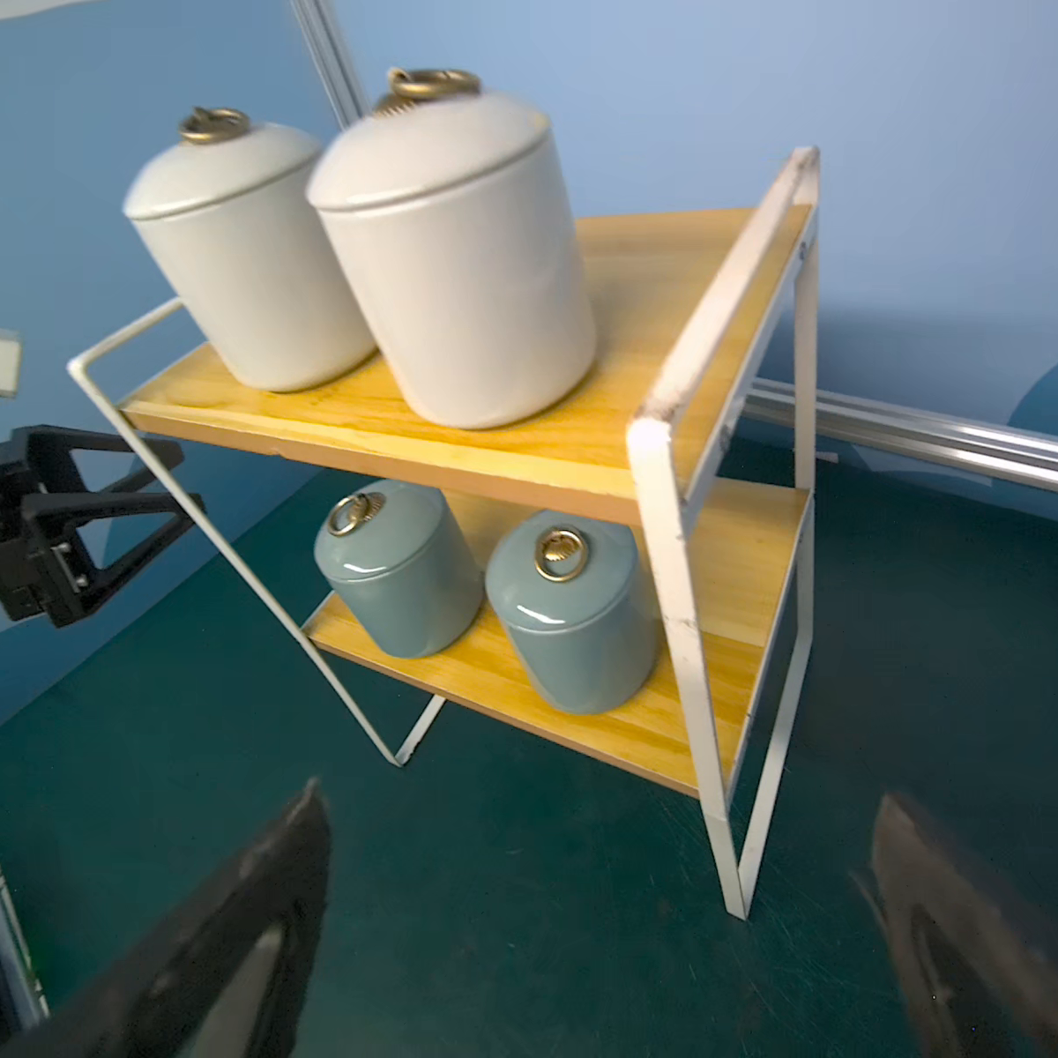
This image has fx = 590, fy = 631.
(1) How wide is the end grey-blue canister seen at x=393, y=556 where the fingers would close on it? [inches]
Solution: 2.9 in
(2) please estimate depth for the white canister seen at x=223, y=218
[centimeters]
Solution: 20.9 cm
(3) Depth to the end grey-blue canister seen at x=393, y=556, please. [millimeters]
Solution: 319 mm
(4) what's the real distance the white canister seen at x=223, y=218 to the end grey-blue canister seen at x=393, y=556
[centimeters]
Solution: 16.6 cm
